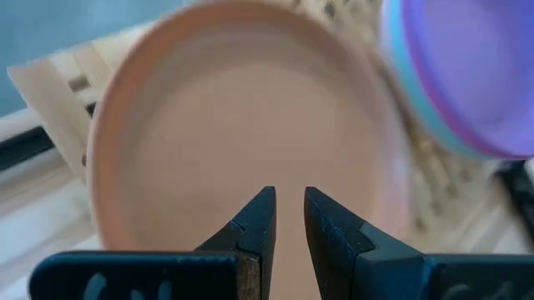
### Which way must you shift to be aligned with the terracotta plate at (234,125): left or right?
left

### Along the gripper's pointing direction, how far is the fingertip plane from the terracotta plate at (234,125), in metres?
0.062

